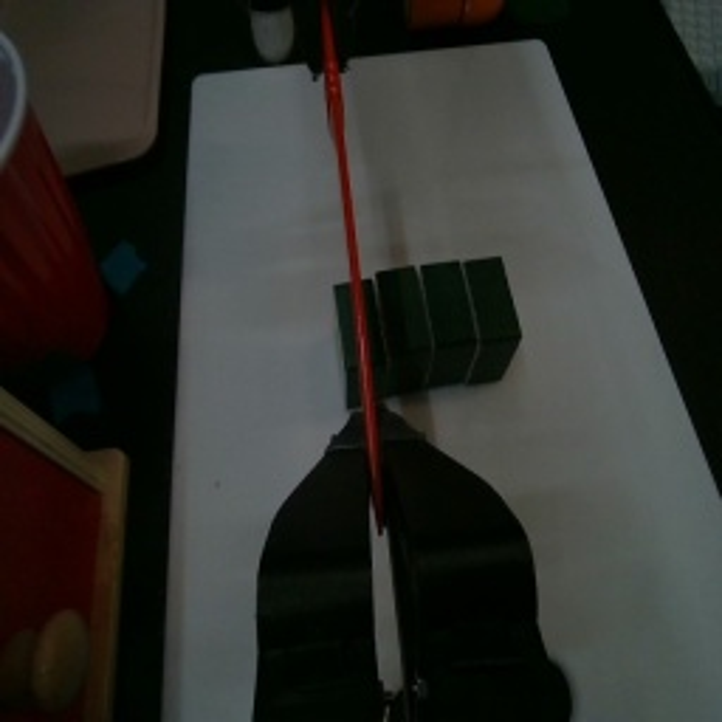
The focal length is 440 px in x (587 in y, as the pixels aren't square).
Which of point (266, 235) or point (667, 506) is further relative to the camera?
point (266, 235)

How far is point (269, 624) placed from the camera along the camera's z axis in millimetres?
69

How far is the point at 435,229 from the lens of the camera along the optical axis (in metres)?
0.24

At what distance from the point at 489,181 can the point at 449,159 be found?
0.085 feet

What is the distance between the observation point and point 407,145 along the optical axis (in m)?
0.27

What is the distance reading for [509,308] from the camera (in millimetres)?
189

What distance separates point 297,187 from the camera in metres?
0.26

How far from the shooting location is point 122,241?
0.24 m

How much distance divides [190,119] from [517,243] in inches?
8.24

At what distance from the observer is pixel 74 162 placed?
26.3cm

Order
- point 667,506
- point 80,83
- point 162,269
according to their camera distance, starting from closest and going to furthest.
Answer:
point 667,506 < point 162,269 < point 80,83

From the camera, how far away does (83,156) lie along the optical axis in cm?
26.5

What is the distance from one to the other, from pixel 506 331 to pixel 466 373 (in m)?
0.03

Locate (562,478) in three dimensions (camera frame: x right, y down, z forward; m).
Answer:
(0.093, 0.038, 0.199)

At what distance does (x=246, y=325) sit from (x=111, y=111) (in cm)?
15.7

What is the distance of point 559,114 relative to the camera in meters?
0.27

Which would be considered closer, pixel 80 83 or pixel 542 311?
pixel 542 311

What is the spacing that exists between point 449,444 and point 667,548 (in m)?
0.10

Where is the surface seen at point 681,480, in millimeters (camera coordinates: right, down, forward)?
(148, 39, 199)

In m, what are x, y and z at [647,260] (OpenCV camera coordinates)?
(0.158, -0.045, 0.239)

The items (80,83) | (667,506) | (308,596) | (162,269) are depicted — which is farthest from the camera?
(80,83)

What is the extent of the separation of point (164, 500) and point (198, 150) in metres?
0.16

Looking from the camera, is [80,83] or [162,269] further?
[80,83]
